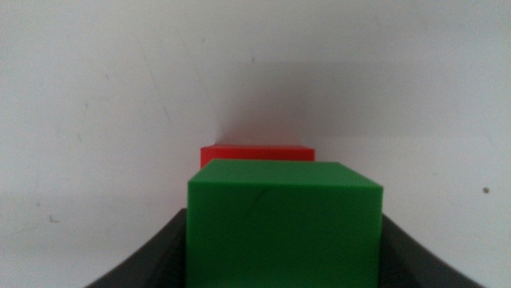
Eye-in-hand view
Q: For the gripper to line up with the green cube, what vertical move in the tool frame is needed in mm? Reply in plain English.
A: Seen from the wrist camera, the green cube sits off the gripper axis vertically, at 17 millimetres up.
